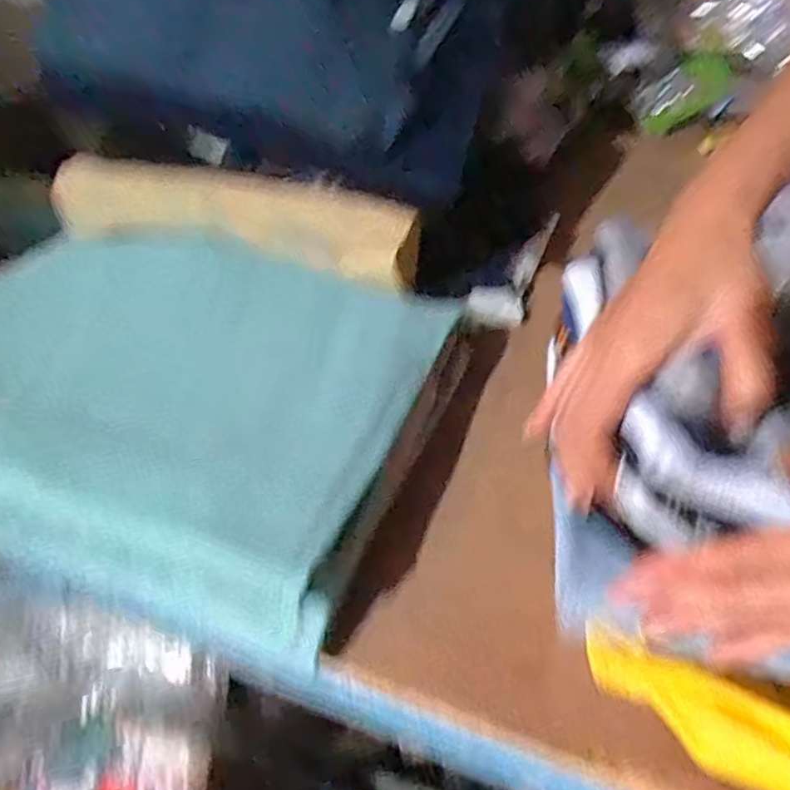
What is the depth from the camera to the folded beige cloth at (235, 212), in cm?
51.5
